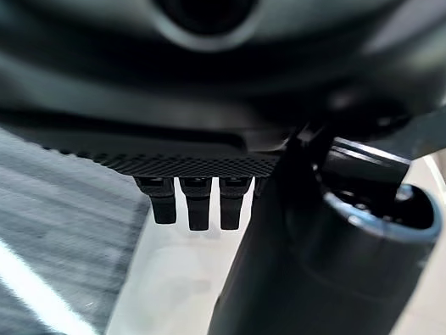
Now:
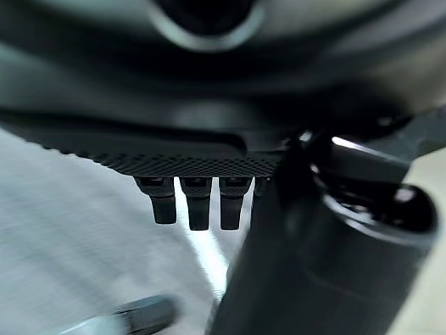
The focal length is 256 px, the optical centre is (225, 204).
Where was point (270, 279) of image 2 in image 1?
on the gripper
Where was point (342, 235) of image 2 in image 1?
on the gripper
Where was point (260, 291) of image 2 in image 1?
on the gripper
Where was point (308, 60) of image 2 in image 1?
on the gripper
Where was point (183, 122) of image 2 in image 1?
on the gripper
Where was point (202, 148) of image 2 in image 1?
on the gripper
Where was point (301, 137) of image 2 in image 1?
on the gripper
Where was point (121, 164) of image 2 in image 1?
on the gripper
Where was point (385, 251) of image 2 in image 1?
on the gripper
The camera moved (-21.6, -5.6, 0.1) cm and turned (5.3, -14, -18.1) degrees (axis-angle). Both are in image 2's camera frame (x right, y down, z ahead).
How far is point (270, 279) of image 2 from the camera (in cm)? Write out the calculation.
Same point in image 1: it moves with the camera, so can't triangulate
Estimated depth ≈ 7.3 cm
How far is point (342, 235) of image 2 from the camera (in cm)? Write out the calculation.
Same point in image 1: it moves with the camera, so can't triangulate
Estimated depth ≈ 5.8 cm
